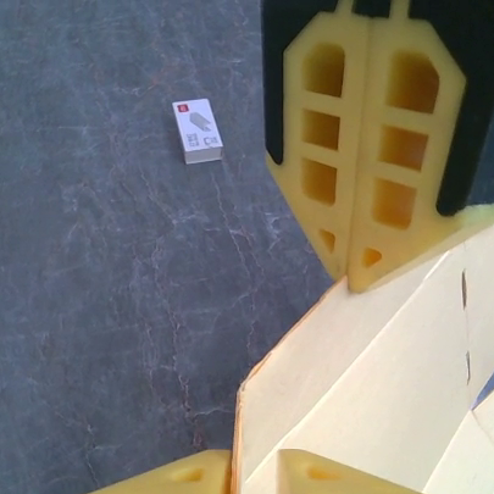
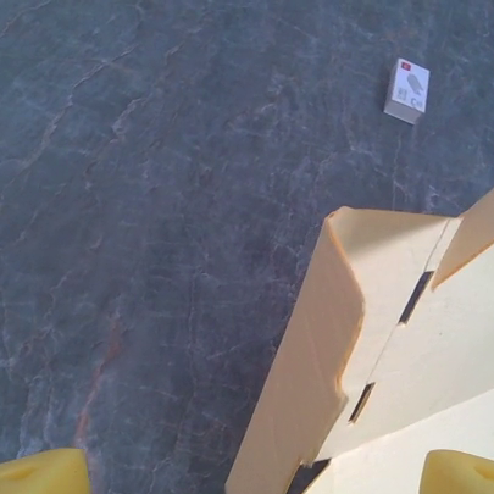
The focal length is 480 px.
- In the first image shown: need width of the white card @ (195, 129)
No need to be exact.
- 3 centimetres
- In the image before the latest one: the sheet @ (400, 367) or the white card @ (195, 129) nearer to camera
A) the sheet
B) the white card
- A) the sheet
